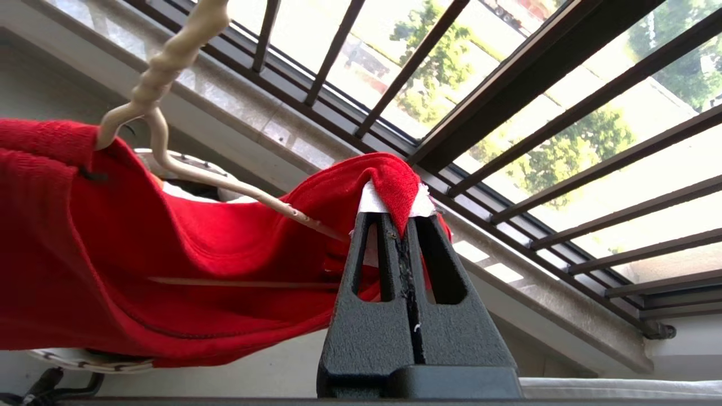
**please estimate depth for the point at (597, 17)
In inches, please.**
19.3 in

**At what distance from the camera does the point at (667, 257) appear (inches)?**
33.1 in

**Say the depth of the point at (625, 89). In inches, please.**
20.6 in

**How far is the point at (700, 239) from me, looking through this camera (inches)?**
27.0 in

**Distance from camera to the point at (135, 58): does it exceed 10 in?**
Yes

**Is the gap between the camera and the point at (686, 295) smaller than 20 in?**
No

